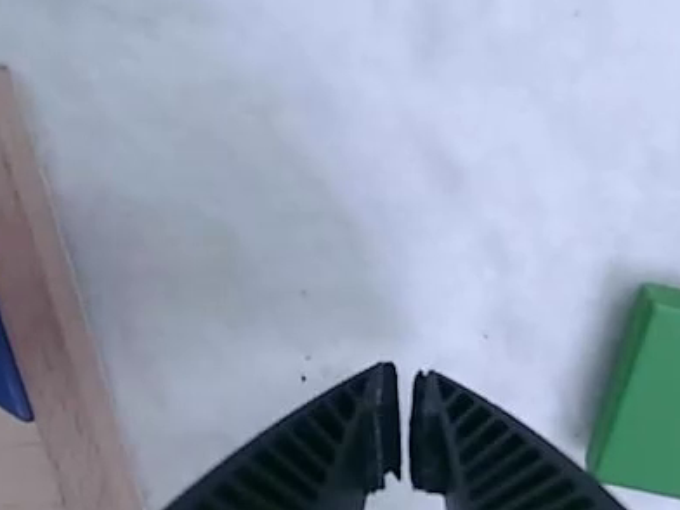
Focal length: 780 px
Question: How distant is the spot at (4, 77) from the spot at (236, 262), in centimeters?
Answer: 4.3 cm

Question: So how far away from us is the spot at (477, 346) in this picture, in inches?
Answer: 5.2 in

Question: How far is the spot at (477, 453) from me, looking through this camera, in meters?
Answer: 0.104 m

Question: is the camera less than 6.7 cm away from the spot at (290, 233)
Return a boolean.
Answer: false

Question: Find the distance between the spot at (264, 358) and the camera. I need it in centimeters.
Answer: 13.9 cm

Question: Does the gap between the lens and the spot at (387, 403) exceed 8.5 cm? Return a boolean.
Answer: true

